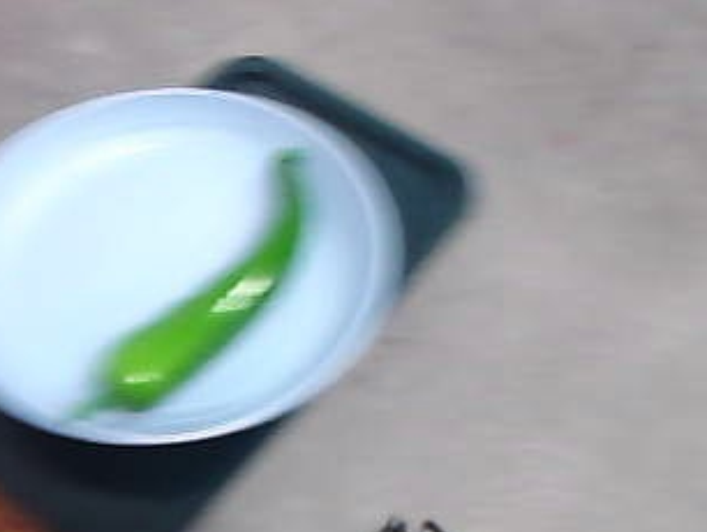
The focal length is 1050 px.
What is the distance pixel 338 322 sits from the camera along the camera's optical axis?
1.591 ft

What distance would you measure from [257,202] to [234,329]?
82 millimetres

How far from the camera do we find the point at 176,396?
46.8 centimetres

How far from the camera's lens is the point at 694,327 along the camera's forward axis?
495 millimetres

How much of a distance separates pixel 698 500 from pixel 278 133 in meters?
0.28

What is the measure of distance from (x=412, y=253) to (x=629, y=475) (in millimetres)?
152

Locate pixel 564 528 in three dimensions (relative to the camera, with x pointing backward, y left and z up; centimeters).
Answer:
(-43.1, -8.9, -11.0)

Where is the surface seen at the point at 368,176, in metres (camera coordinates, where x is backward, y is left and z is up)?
(-0.551, -0.008, 0.046)

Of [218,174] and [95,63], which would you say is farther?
[95,63]

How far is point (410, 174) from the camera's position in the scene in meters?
0.55

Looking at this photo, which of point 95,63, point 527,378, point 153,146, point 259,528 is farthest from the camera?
point 95,63

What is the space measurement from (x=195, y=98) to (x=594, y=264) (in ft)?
0.73

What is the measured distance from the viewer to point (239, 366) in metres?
0.48

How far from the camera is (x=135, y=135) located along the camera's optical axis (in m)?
0.56

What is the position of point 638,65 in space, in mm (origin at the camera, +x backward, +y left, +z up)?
(-606, -164, 115)

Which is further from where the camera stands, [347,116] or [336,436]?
[347,116]

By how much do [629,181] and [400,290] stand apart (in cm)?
14.2

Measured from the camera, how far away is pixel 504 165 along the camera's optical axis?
560 mm

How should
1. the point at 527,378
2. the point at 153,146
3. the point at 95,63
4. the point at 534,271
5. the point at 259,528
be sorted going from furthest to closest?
the point at 95,63 > the point at 153,146 > the point at 534,271 > the point at 527,378 > the point at 259,528

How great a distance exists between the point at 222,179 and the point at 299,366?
0.12 metres

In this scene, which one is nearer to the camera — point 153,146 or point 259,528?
point 259,528

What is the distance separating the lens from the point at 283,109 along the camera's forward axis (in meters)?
0.55

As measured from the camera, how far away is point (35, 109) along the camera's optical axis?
1.926 feet
